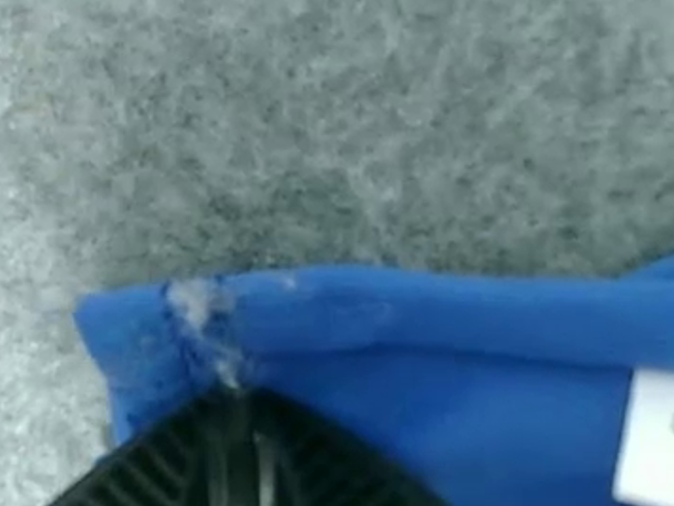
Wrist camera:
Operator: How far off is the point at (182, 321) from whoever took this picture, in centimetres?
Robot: around 11.2 centimetres
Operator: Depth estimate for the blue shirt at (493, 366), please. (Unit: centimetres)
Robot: around 11.2 centimetres
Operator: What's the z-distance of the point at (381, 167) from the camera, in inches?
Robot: around 4.4 inches
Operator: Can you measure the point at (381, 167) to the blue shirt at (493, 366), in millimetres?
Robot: around 30 millimetres
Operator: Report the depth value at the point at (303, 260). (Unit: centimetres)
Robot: around 11.5 centimetres
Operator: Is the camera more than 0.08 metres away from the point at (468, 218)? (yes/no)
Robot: yes
